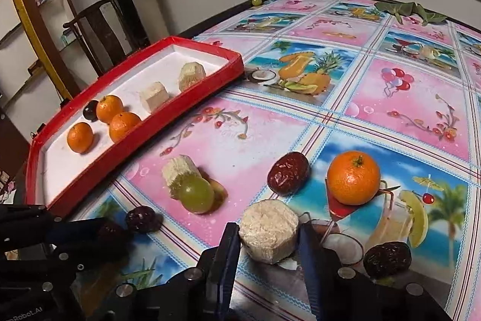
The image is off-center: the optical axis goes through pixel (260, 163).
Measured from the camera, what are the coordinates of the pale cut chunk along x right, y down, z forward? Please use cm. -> (0.0, 3.1, 11.0)
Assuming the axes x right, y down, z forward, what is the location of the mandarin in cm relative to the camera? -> (5.0, 0.4, 12.8)
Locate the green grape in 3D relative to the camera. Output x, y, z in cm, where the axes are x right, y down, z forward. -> (-4.5, 1.6, 14.2)
